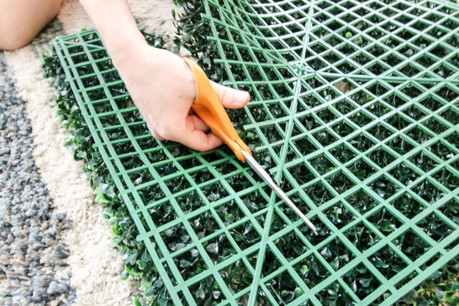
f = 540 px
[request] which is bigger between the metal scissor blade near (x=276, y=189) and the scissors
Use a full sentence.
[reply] The larger object between the metal scissor blade near (x=276, y=189) and the scissors turns out to be the scissors.
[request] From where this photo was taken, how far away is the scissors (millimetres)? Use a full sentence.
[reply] From the lens, the scissors is about 489mm away.
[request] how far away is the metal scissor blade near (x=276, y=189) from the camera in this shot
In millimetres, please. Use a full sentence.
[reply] The metal scissor blade near (x=276, y=189) sits 468mm from the camera.
